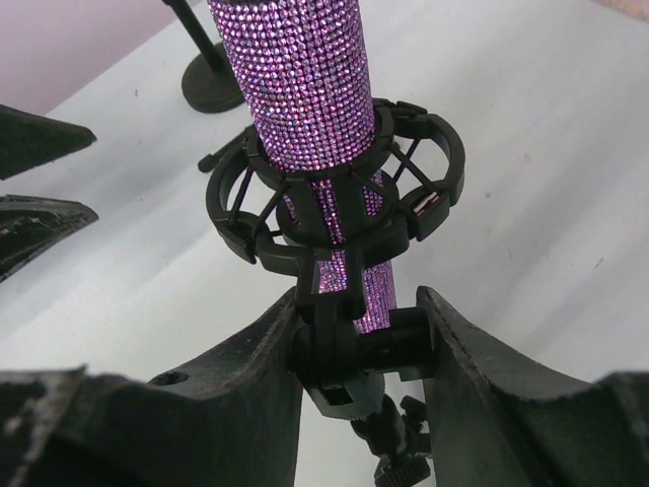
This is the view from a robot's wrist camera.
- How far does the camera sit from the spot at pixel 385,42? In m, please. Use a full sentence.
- From the lens, the spot at pixel 385,42 is about 0.50 meters away.
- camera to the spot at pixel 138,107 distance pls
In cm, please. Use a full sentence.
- The distance from the camera to the spot at pixel 138,107 is 58 centimeters.
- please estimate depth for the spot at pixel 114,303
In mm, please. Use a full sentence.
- The camera sees the spot at pixel 114,303 at a depth of 447 millimeters.
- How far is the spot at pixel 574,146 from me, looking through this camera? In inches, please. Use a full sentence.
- The z-distance from the camera to the spot at pixel 574,146 is 14 inches.
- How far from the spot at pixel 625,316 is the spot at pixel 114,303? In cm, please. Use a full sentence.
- The real-world distance between the spot at pixel 114,303 and the spot at pixel 625,316 is approximately 45 centimeters.
